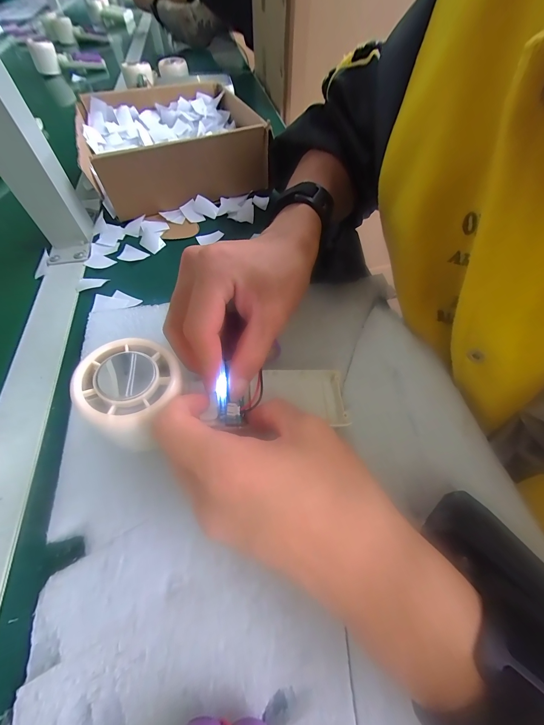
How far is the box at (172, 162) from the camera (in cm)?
38.1
